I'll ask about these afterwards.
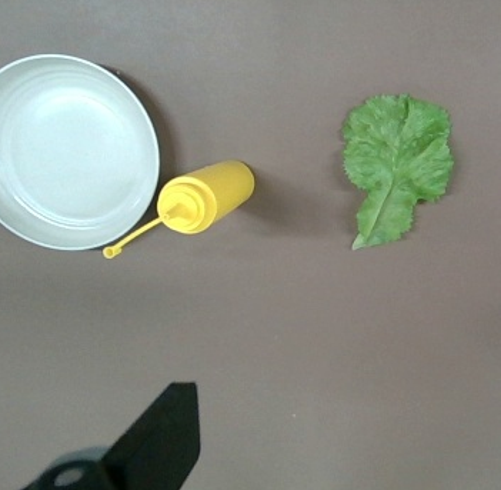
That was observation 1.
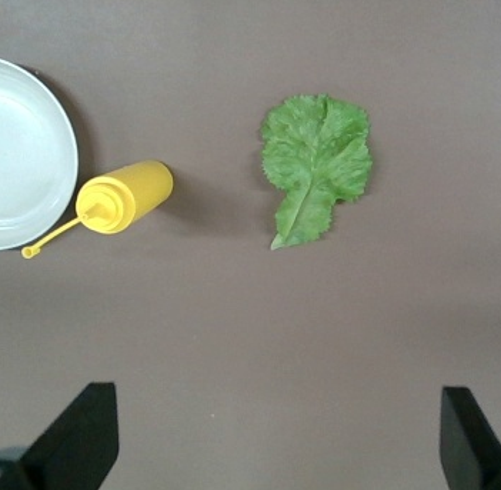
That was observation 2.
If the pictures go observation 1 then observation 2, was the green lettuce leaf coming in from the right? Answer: yes
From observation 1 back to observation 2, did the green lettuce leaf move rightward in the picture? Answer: no
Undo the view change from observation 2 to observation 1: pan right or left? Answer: right
